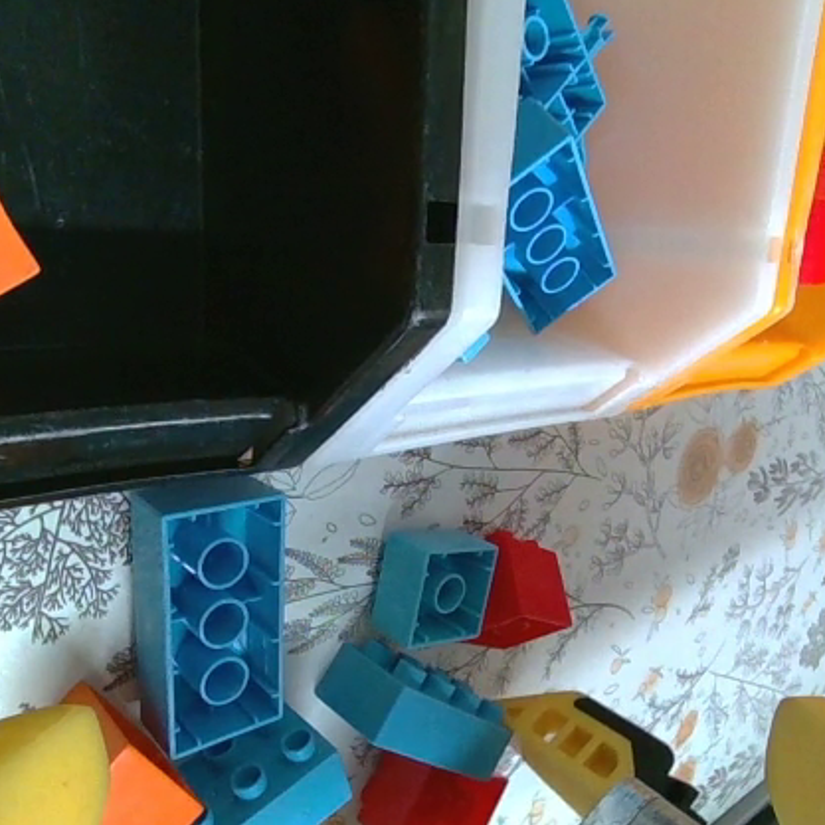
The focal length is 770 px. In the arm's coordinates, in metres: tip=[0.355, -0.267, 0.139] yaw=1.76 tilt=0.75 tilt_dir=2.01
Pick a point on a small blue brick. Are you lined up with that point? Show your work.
Small blue brick: pixel (412, 711)
Going straight down, the gripper lands at: (87, 497)
Gap right in the picture ≈ 0.074 m
Gap up in the picture ≈ -0.078 m
Picture right, in the arm's axes = (cos(yaw), sin(yaw)) = (cos(1.76), sin(1.76)) = (-0.188, 0.982)
Picture up, in the arm's axes = (-sin(yaw), cos(yaw)) = (-0.982, -0.188)
Move = gap right × picture right + gap up × picture up = 0.074 × (-0.188, 0.982) + (-0.078) × (-0.982, -0.188) = (0.063, 0.087) m
Target = tip + move = (0.355, -0.267) + (0.063, 0.087) = (0.418, -0.180) m
Distance to move = √(0.063² + 0.087²) = 0.107 m
Lined up (within 0.02 m)? 0.107 ≥ 0.02, so no
